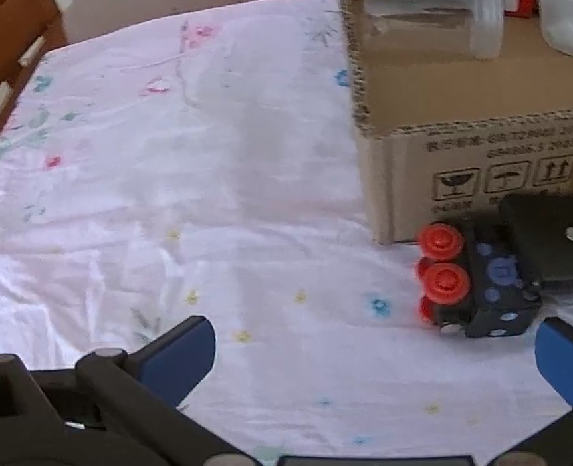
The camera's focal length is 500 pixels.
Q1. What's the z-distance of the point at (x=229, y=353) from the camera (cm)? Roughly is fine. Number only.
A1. 22

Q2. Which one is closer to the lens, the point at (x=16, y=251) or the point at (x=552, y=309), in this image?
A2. point at (x=552, y=309)

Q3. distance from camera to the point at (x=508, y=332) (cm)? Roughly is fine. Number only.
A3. 20

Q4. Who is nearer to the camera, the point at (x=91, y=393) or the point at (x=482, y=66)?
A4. point at (x=91, y=393)

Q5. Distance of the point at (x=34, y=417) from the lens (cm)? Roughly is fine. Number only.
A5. 7

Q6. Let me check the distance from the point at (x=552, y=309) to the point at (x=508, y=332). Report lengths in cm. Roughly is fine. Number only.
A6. 3

